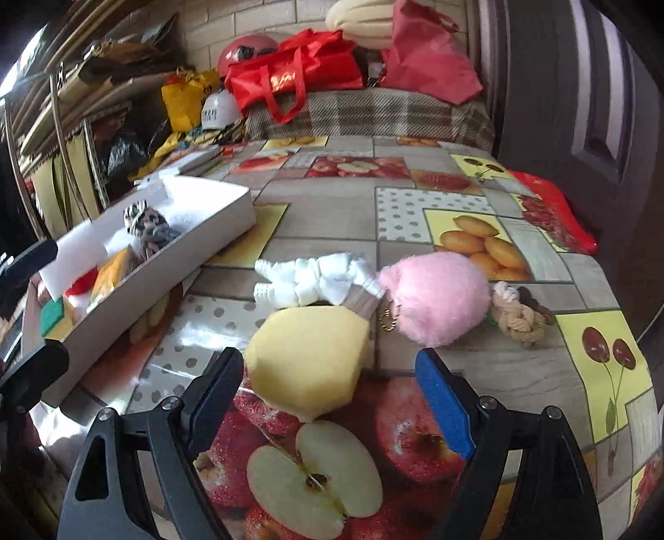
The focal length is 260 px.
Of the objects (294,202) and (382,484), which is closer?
(382,484)

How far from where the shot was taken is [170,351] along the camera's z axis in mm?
157

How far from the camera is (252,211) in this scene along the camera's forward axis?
255 mm

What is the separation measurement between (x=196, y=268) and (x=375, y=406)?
0.194m

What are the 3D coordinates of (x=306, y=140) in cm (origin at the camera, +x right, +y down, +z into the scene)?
(-5.3, -33.9, 54.8)

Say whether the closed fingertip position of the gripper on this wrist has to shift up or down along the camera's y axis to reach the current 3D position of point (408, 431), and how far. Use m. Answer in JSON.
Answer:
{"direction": "down", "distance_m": 0.041}

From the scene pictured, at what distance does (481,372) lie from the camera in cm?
13.1

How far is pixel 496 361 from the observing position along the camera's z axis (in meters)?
0.135

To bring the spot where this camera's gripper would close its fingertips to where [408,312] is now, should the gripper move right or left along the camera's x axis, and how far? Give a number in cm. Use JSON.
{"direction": "right", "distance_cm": 4.3}

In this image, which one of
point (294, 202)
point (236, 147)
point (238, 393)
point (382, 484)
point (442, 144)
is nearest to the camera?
point (382, 484)

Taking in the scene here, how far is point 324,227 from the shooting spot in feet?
0.848

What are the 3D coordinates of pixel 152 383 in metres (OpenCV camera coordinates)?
(-0.121, 0.070, 0.136)

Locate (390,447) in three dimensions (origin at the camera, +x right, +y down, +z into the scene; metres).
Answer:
(0.031, 0.084, 0.108)

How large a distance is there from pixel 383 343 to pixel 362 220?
0.490ft

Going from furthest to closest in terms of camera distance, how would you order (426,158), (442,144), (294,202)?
(442,144), (426,158), (294,202)

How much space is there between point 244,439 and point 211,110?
3.253 feet

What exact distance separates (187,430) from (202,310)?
0.137 meters

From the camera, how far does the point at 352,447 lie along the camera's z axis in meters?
0.110

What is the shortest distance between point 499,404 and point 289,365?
0.305 feet

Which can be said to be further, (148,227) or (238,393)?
(148,227)

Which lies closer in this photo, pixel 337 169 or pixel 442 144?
pixel 337 169

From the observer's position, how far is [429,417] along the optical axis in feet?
0.382

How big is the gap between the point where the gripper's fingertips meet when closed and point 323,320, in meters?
0.019

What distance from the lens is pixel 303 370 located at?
0.115 m

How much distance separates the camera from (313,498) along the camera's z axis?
9.0cm

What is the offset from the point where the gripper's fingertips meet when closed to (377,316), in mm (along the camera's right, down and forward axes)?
(32, -13, 43)

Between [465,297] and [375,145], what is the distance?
46.5cm
